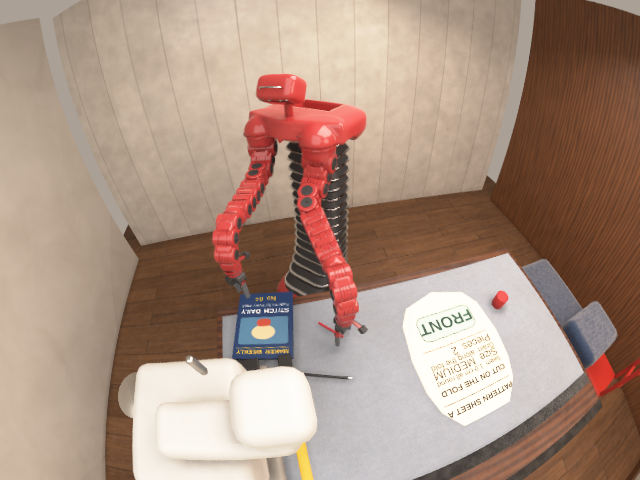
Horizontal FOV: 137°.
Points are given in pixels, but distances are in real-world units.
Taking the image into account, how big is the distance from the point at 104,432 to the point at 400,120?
3.723 meters

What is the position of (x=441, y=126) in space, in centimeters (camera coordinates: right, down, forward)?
(126.3, -117.9, 241.5)

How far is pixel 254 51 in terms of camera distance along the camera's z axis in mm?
1658

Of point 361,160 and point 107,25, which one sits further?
point 361,160

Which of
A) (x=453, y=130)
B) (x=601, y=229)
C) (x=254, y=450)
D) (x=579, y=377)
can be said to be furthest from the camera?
(x=453, y=130)

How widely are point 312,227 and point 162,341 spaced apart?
68.36 inches

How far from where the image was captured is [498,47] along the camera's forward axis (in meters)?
1.810

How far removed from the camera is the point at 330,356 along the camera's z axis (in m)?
1.017

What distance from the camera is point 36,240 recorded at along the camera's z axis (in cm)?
105.4

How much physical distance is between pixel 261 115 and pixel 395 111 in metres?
1.607

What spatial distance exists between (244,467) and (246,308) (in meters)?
0.750

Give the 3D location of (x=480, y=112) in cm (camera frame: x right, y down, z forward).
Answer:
(176.5, -140.2, 234.4)

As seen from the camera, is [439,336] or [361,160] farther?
[361,160]

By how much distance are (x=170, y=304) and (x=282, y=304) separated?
4.888 feet

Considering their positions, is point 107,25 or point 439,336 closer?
point 439,336

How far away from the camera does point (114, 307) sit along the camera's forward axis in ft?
6.160

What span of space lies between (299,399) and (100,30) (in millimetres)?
2669

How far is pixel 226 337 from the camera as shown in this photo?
1.087m

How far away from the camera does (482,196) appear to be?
304.2 centimetres

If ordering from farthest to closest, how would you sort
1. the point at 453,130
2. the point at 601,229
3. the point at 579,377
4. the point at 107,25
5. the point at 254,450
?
the point at 453,130, the point at 601,229, the point at 107,25, the point at 579,377, the point at 254,450

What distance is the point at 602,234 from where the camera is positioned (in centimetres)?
140.9

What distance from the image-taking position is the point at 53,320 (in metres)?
1.097

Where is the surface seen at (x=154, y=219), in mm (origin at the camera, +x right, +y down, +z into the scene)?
(-1765, -219, 2476)
